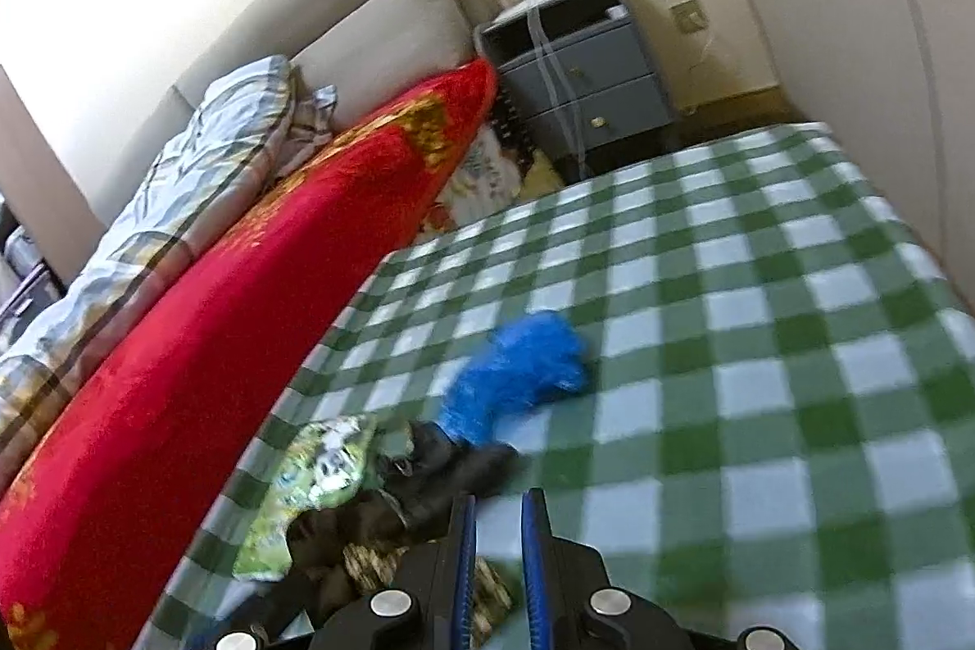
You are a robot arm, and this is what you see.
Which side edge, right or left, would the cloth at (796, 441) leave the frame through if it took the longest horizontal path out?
left
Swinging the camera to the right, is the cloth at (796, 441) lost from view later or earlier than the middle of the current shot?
later
